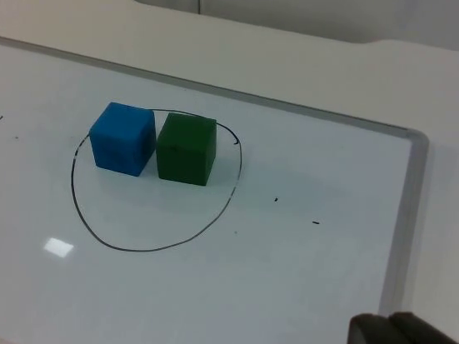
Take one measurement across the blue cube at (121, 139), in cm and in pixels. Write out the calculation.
Physical span ≈ 6.6 cm
Edges: (115, 170), (129, 106)
Span in pixels = sqrt((129 - 115)^2 + (170 - 106)^2) = 66 px
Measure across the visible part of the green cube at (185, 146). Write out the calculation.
Physical span ≈ 6.5 cm
Edges: (180, 182), (191, 116)
Span in pixels = sqrt((191 - 180)^2 + (182 - 116)^2) = 67 px
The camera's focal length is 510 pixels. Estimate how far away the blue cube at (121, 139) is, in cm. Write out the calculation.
Depth = focal length * physical span / span in pixels = 510 * 6.6 / 66 = 51.0 cm
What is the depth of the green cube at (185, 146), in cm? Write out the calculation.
Depth = focal length * physical span / span in pixels = 510 * 6.5 / 67 = 49.5 cm
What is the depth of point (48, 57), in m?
0.671
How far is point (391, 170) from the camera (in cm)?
52.1
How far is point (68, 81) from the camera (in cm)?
63.5
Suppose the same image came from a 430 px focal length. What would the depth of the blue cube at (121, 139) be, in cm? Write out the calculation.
Depth = focal length * physical span / span in pixels = 430 * 6.6 / 66 = 43.0 cm
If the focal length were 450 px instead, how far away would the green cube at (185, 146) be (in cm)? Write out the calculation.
Depth = focal length * physical span / span in pixels = 450 * 6.5 / 67 = 43.7 cm
